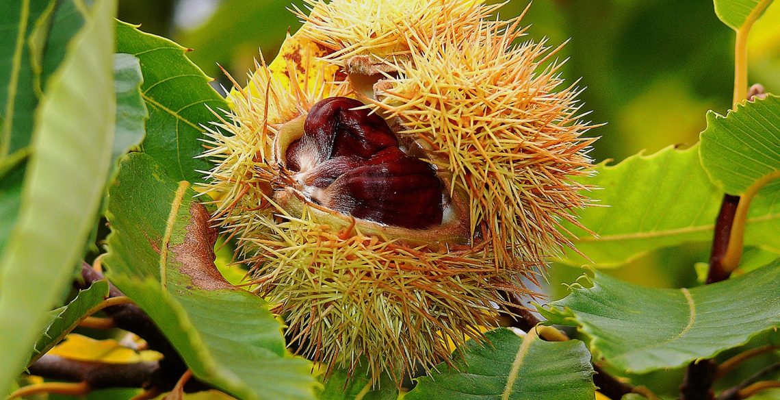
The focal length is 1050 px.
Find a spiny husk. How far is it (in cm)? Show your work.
Pixel: (372, 293)
Edge pixels: (248, 260), (494, 321)
Apparent span = √((494 − 248)² + (321 − 260)²) = 253 px
Physical span ≈ 5.0 cm
Depth = focal length × physical span ÷ apparent span = 1050 × 5.0 ÷ 253 = 20.8 cm
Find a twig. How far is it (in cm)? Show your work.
Pixel: (94, 371)
Edge pixels: (27, 368), (152, 376)
Apparent span = √((152 − 27)² + (376 − 368)²) = 125 px
Physical span ≈ 3.0 cm
Depth = focal length × physical span ÷ apparent span = 1050 × 3.0 ÷ 125 = 25.2 cm
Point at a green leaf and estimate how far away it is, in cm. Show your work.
Pixel: (172, 101)
Edge pixels: (132, 25), (197, 179)
Apparent span = √((197 − 132)² + (179 − 25)²) = 167 px
Physical span ≈ 3.9 cm
Depth = focal length × physical span ÷ apparent span = 1050 × 3.9 ÷ 167 = 24.5 cm
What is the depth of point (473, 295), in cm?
21.1
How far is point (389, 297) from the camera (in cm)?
20.3
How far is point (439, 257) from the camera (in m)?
0.203
